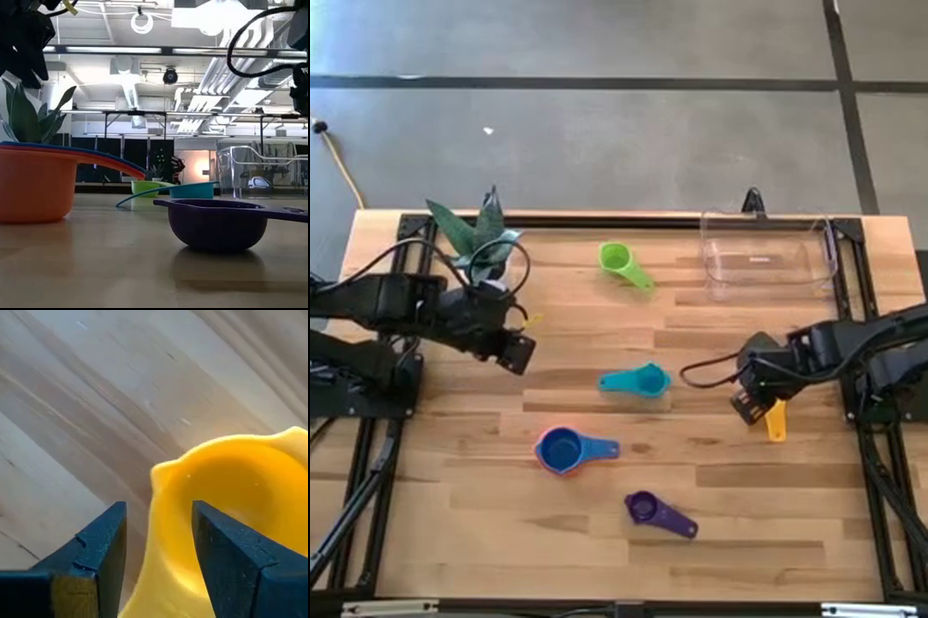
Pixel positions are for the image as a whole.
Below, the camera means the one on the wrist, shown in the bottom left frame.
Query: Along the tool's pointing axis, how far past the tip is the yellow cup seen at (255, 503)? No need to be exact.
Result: 3 cm
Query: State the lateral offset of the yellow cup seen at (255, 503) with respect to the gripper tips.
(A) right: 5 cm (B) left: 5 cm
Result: (A)
